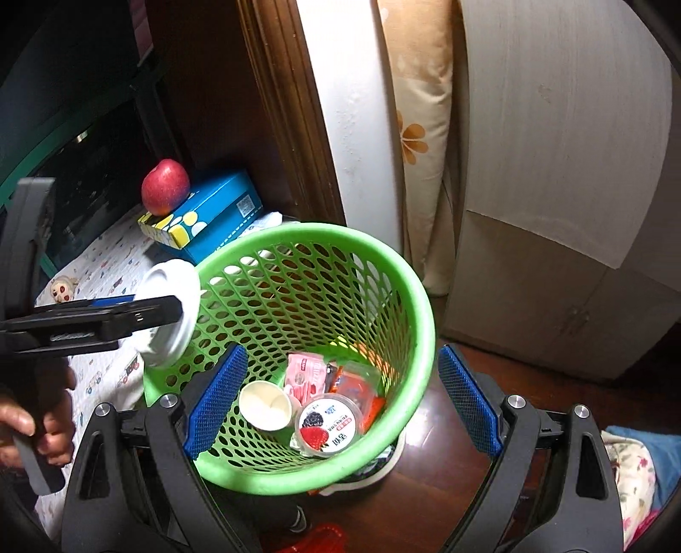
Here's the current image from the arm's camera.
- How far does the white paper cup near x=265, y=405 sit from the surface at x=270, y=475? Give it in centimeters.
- 19.8 centimeters
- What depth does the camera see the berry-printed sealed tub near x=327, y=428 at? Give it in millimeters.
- 300 millimeters
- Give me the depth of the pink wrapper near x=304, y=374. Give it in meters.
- 0.387 meters
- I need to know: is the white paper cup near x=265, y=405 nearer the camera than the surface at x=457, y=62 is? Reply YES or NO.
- YES
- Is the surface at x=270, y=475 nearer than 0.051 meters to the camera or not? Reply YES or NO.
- NO
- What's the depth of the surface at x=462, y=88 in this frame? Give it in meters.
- 0.429 meters
